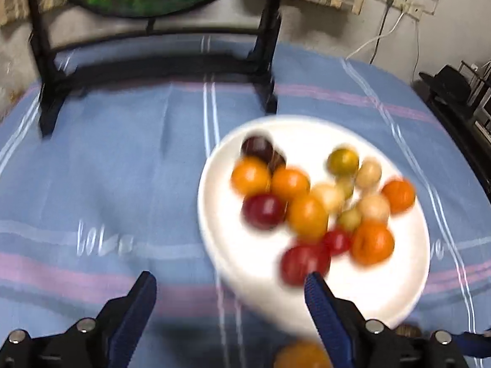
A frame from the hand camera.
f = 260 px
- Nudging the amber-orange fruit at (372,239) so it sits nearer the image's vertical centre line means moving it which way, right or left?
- Left
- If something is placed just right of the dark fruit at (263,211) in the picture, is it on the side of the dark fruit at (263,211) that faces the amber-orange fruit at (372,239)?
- Yes
